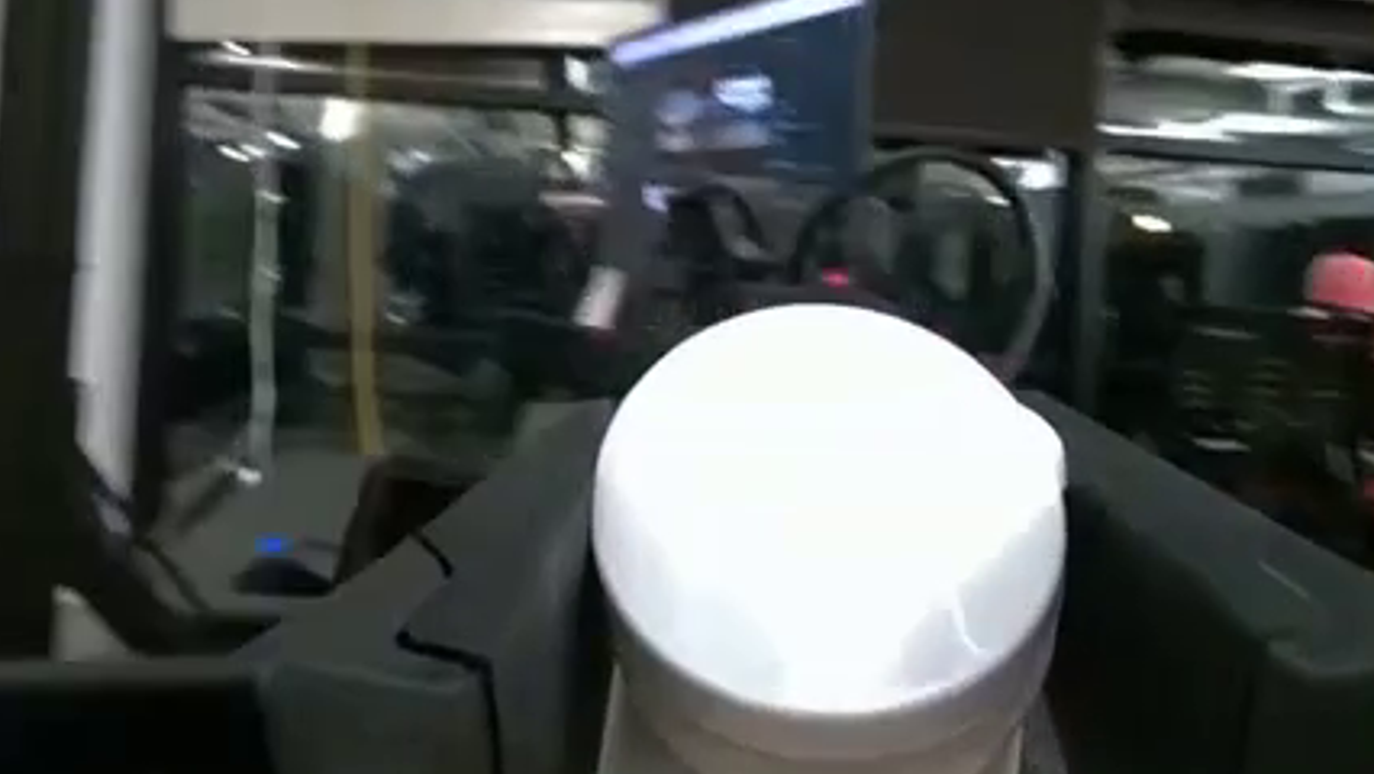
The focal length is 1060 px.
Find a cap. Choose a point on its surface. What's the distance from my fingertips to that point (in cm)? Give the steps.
Where the fingertips would meet: pixel (818, 443), depth ≈ 10.9 cm
Cap: pixel (830, 527), depth ≈ 8.6 cm
Ahead = object depth - fingertip depth = 8.6 - 10.9 = -2.3 cm
Right of the fingertips ≈ -0.1 cm
Down from the fingertips ≈ 0.3 cm
Straight-line distance = sqrt(ahead^2 + right^2 + down^2) = sqrt((-2.3)^2 + (-0.1)^2 + 0.3^2) = 2.3 cm
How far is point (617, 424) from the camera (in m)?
0.10
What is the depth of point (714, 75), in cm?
115.5
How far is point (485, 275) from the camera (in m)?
3.44
